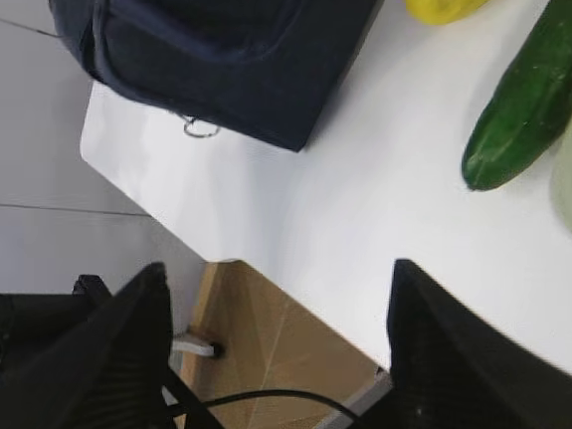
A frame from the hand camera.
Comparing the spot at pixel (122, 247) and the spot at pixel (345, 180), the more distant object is the spot at pixel (122, 247).
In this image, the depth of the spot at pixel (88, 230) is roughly 1.375 metres.
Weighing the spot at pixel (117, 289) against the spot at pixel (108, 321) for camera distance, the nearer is the spot at pixel (108, 321).
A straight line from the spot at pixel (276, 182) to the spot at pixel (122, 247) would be 1.155 metres long.
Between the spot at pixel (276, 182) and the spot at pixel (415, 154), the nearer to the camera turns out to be the spot at pixel (415, 154).
